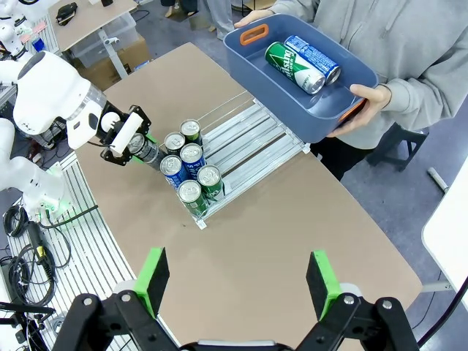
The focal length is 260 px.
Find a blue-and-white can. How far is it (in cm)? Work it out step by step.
Pixel: (172, 168)
Endpoints: (165, 176), (183, 165)
Apparent span = sqrt((183 - 165)^2 + (176 - 165)^2) = 21 px
Physical span: about 4.8 cm
Distance = focal length * physical span / apparent span = 260 * 4.8 / 21 = 59.4 cm
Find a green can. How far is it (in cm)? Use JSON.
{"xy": [280, 56], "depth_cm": 50.8}
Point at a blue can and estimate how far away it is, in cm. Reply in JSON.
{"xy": [322, 62], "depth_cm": 48.1}
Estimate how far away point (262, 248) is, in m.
0.64
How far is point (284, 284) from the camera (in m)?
0.60
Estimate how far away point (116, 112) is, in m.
0.46
